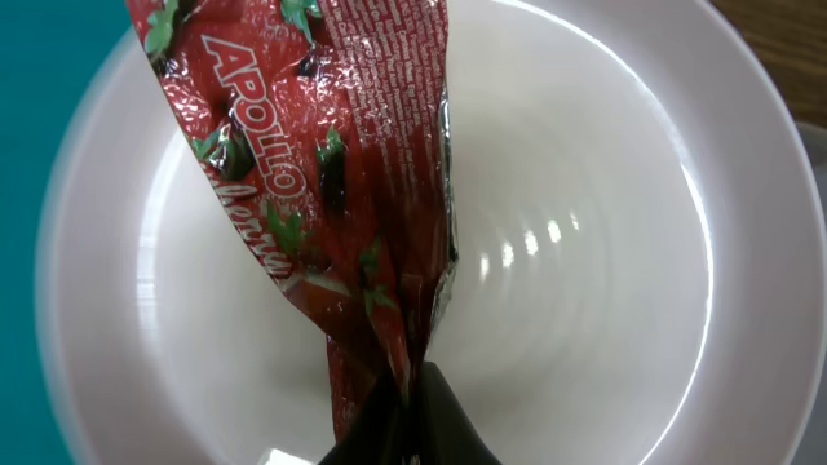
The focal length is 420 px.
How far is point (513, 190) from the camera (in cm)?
11.8
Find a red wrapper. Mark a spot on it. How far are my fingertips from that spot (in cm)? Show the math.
Where the fingertips would meet: at (408, 384), depth ≈ 9.5 cm
Red wrapper: at (303, 79), depth ≈ 7.9 cm
Forward = object depth − fingertip depth = 7.9 − 9.5 = -1.6 cm
Right of the fingertips ≈ -2.0 cm
Down from the fingertips ≈ -6.3 cm
Straight-line distance = √(forward² + right² + down²) = √((-1.6)² + (-2.0)² + (-6.3)²) = 6.8 cm
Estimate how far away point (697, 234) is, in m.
0.111
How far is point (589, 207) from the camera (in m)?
0.116
